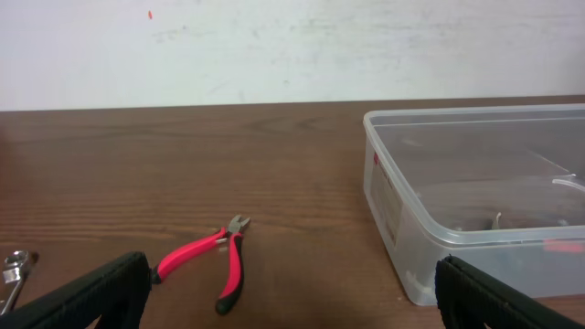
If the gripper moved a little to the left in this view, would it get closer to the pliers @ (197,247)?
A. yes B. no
A.

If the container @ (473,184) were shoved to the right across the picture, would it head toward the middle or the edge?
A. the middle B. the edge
B.

